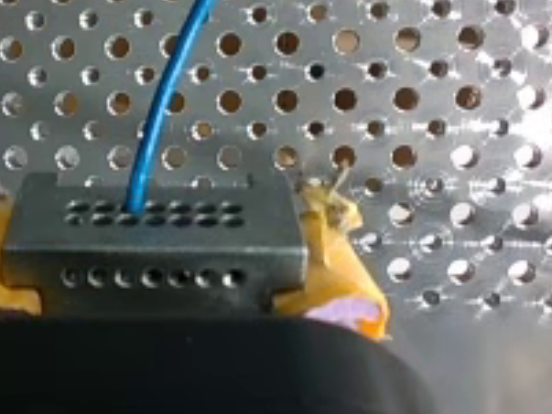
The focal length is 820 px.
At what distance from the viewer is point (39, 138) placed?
294 millimetres

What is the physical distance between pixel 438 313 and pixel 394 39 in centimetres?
9.8

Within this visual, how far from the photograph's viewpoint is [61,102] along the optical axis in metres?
0.292

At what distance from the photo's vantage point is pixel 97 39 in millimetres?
288

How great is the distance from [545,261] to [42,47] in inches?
7.54

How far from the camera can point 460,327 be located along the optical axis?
30.6 centimetres

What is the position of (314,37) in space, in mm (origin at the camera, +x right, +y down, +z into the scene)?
(13, -59, 287)

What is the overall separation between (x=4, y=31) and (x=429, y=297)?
7.09 inches

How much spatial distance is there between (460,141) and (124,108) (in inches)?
4.60

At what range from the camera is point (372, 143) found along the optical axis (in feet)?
0.965

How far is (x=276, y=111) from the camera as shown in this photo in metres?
0.292

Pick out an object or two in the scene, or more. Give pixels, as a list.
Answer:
- blue cable [190,37]
- grey connector [152,217]

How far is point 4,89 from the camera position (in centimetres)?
29.1

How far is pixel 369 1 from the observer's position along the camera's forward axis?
0.285 m

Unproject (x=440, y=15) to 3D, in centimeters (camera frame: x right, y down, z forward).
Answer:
(5.4, -6.5, 28.6)
